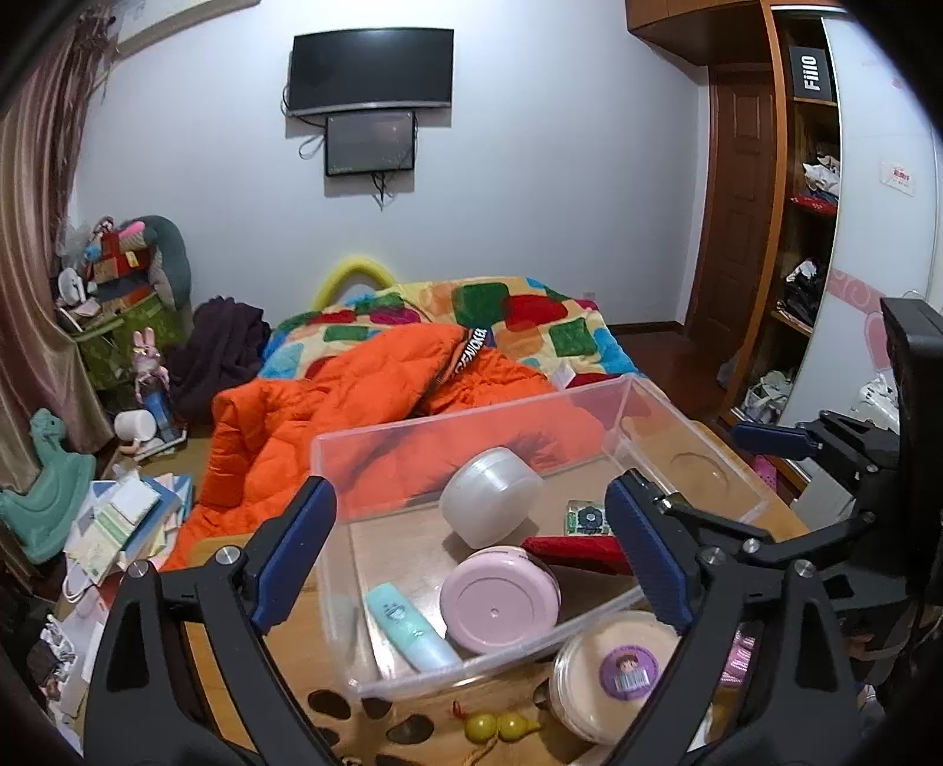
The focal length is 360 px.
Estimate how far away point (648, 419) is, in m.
0.27
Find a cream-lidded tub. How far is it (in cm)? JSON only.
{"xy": [619, 675], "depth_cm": 10.7}
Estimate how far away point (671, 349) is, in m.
2.11
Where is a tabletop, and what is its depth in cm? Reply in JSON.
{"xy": [295, 666], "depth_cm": 14.5}
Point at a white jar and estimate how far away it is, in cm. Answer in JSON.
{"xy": [491, 497], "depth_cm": 19.3}
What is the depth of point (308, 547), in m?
0.09
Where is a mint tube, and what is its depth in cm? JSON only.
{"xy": [411, 626], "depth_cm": 16.6}
